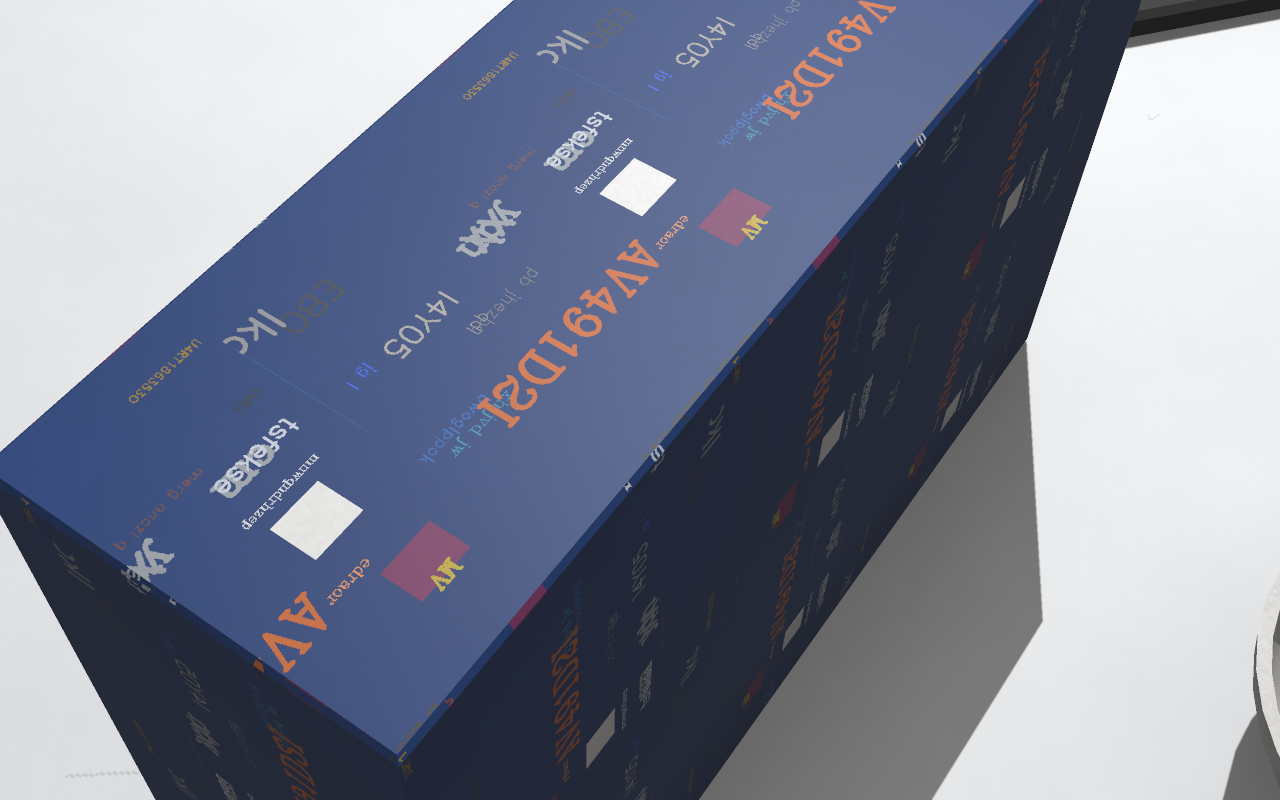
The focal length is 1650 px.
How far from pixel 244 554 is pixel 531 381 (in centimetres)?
4.2

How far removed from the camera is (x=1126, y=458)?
0.395m

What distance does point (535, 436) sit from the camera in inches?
8.14

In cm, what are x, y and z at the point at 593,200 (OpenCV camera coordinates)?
(-0.7, -2.8, 23.1)

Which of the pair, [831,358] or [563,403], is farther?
[831,358]

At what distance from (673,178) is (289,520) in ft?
0.244

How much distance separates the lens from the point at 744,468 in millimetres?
244

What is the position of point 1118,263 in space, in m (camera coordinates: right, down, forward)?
(0.125, -0.036, 0.432)

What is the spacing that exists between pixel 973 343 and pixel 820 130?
0.126 meters

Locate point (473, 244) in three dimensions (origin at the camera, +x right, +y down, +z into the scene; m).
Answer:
(-0.023, -0.021, 0.226)

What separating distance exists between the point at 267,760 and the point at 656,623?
2.37 inches

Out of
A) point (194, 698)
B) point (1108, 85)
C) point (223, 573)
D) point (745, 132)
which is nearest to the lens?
point (223, 573)

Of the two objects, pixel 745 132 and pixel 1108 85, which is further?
pixel 1108 85

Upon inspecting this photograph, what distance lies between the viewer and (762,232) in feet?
0.748

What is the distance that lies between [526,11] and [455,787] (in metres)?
0.119

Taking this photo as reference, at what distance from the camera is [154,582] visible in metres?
0.193

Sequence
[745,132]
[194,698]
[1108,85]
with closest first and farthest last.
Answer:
1. [194,698]
2. [745,132]
3. [1108,85]

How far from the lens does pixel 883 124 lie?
24.1cm

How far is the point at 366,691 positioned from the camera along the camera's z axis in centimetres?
18.6

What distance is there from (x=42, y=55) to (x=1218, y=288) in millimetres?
330

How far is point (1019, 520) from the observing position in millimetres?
384

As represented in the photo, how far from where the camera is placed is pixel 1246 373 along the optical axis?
0.411 meters
